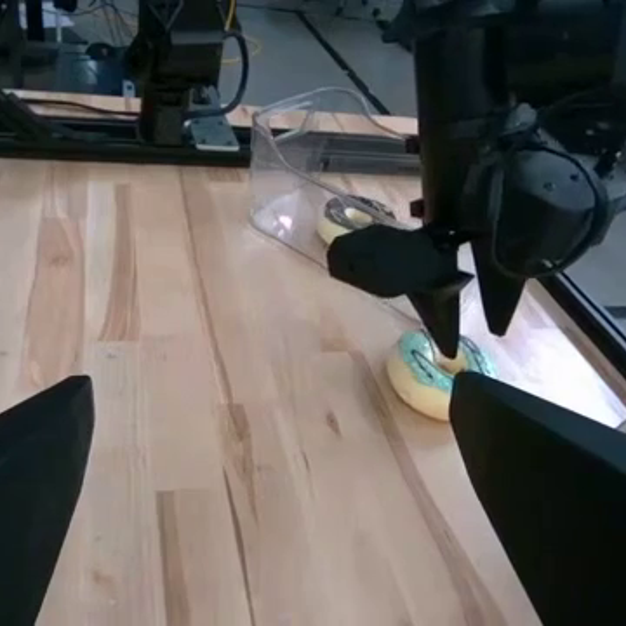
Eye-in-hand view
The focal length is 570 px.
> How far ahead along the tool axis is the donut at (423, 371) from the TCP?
27.6 centimeters
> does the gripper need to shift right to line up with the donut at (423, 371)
Yes
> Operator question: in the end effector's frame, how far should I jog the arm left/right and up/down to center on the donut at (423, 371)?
Right by 12.7 centimeters; down by 13.2 centimeters
